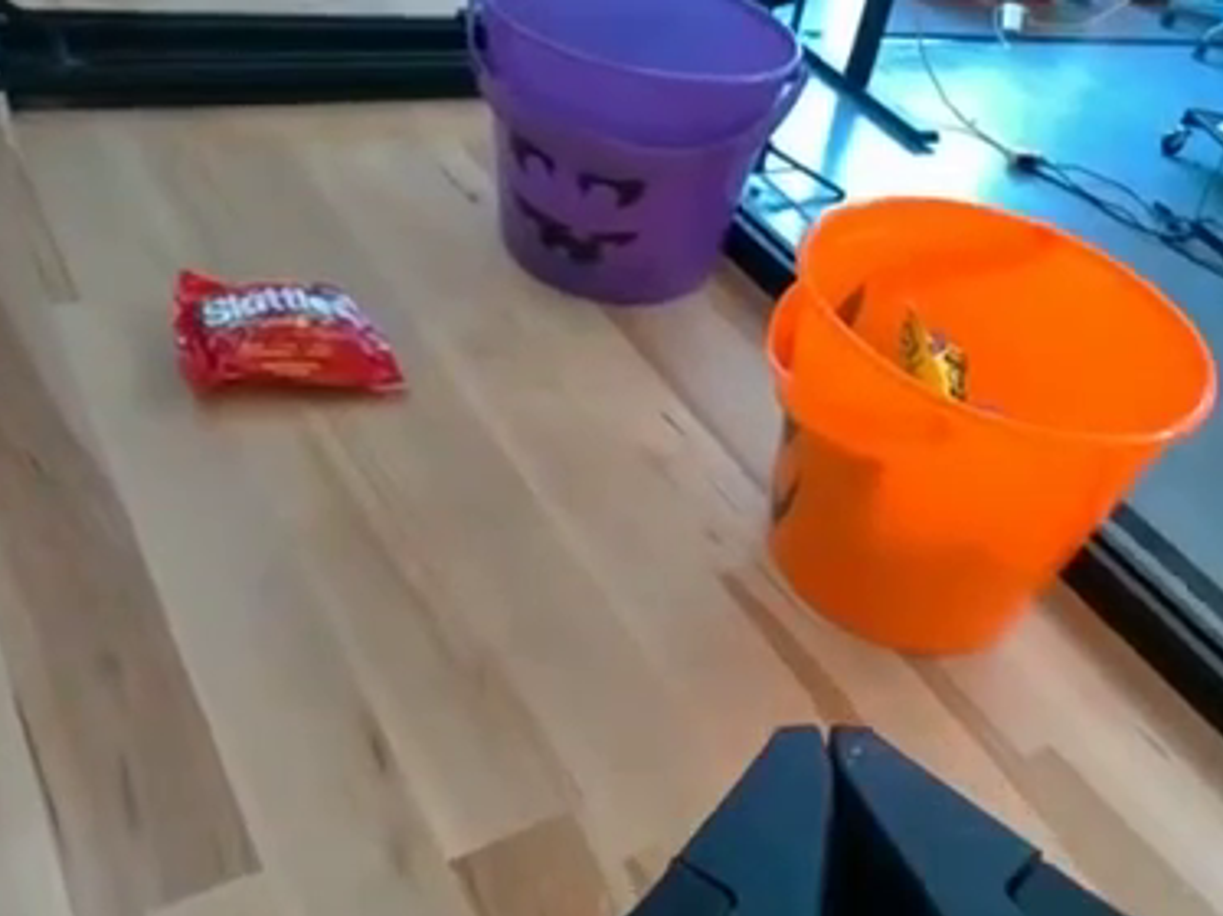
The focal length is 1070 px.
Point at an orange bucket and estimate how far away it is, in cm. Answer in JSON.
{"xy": [946, 495], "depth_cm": 32.9}
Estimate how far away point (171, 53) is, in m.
0.560
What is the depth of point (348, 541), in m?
0.369
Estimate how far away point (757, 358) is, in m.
0.509
